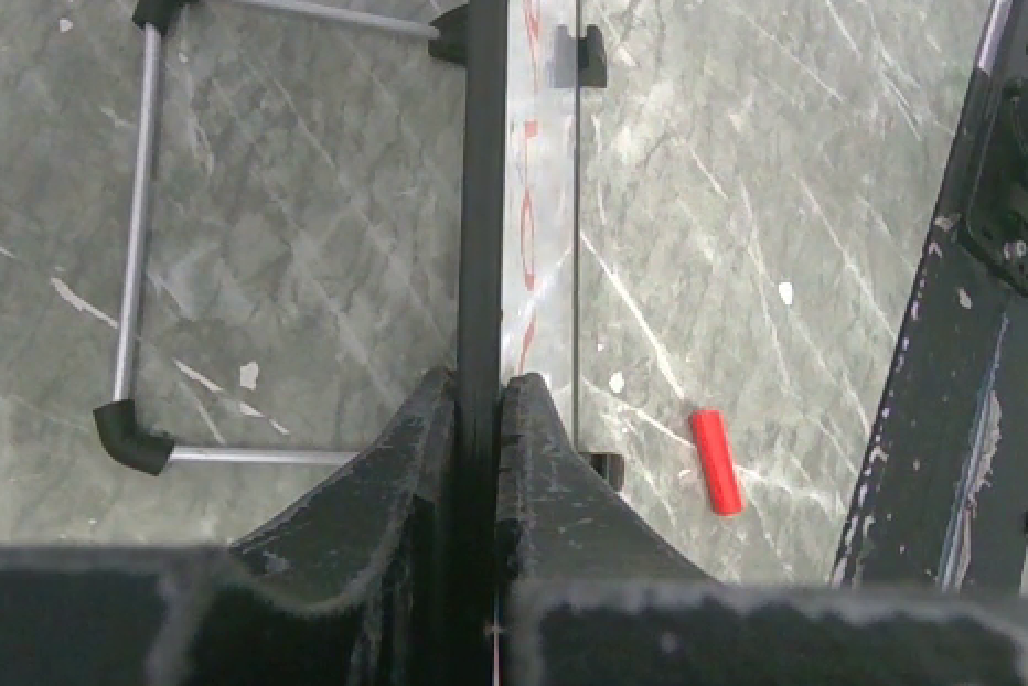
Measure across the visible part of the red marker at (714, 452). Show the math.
Physical span ≈ 4.2 cm
Endpoints: (704, 412), (730, 514)
Span in pixels = √((730 − 704)² + (514 − 412)²) = 105 px
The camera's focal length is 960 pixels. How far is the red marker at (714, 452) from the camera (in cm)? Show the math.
Distance from the camera = focal length × physical span ÷ span in pixels = 960 × 4.2 ÷ 105 = 38.4 cm
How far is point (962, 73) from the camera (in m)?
0.54
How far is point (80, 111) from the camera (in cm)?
28.5
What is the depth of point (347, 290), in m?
0.32
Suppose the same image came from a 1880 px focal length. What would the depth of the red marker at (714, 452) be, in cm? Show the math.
Distance from the camera = focal length × physical span ÷ span in pixels = 1880 × 4.2 ÷ 105 = 75.2 cm
